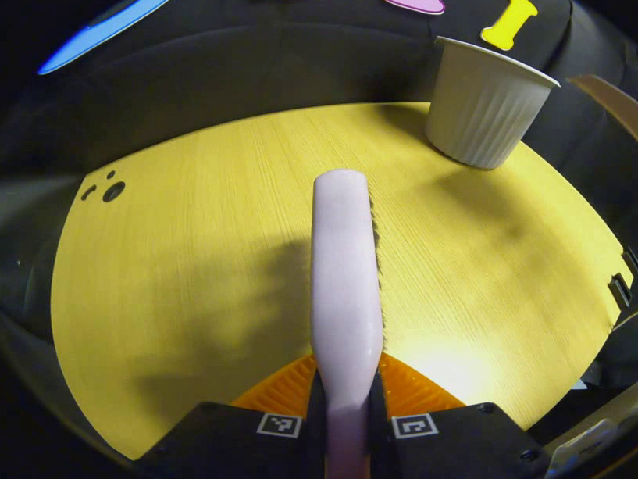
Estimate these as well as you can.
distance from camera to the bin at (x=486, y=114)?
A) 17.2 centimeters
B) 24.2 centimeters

B) 24.2 centimeters

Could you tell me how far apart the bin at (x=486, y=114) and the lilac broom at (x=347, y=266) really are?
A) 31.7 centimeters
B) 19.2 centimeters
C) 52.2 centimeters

A) 31.7 centimeters

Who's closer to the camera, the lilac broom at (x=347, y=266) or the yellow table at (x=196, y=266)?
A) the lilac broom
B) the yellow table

A) the lilac broom

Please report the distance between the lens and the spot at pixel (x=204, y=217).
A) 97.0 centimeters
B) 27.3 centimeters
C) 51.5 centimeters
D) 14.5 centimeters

B) 27.3 centimeters

